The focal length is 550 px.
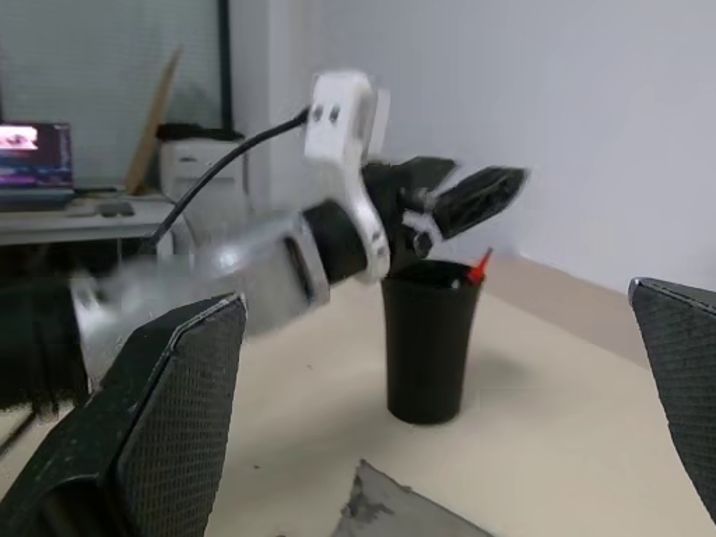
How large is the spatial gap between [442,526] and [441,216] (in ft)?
0.579

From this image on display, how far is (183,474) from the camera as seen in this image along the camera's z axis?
73 millimetres

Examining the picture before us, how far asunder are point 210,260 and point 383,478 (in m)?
0.148

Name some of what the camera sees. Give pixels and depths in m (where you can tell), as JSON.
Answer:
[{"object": "black cup", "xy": [430, 339]}, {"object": "red-tipped marker", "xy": [477, 271], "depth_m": 0.398}]

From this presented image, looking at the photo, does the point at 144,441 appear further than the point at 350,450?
No

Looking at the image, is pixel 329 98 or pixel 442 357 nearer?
pixel 329 98

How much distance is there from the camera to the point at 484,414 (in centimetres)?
43.7

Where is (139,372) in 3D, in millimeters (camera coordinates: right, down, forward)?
(-27, 13, 69)

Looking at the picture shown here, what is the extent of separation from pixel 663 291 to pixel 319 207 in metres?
0.236

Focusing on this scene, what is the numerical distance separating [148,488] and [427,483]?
1.041 ft

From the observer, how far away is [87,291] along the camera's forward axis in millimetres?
267

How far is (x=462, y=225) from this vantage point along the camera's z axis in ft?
1.181

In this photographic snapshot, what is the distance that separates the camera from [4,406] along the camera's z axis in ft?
0.823

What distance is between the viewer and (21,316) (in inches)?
9.84

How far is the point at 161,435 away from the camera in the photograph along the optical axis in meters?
0.067

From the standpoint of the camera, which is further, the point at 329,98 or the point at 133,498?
the point at 329,98

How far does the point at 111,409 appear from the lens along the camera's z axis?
64 millimetres

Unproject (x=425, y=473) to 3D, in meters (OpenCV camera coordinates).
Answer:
(0.046, 0.135, 0.362)
